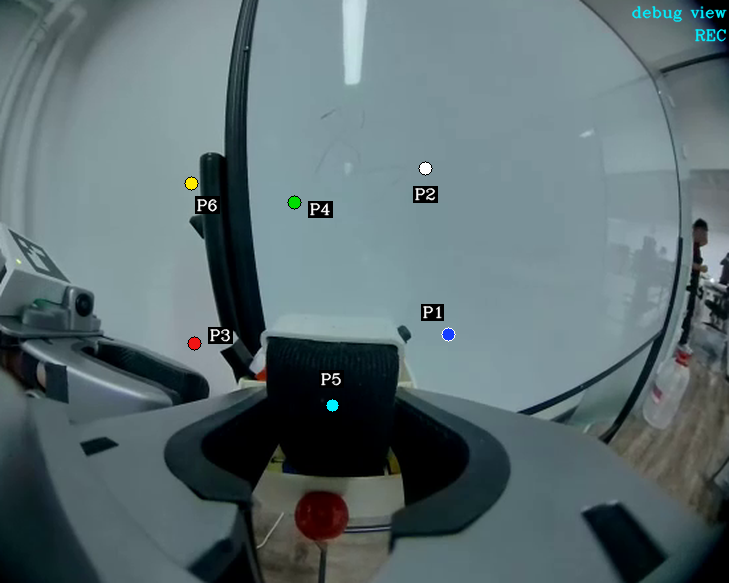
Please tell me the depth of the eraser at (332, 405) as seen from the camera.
Along the camera's viewing axis, the eraser at (332, 405) is 0.082 m out.
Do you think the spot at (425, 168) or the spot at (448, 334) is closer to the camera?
Weighing the spot at (425, 168) against the spot at (448, 334) for camera distance, the nearer is the spot at (425, 168).
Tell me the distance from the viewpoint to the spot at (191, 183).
Looking through the camera, the spot at (191, 183) is about 0.131 m away.
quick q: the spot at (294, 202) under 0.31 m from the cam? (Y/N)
Y
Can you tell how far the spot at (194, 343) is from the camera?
The spot at (194, 343) appears at a camera distance of 0.175 m.
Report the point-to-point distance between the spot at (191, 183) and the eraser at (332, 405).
The vector from the spot at (191, 183) to the eraser at (332, 405) has a length of 0.215 m.
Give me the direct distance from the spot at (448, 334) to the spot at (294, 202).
Straight-line distance, the spot at (448, 334) to the spot at (294, 202): 0.178 m.
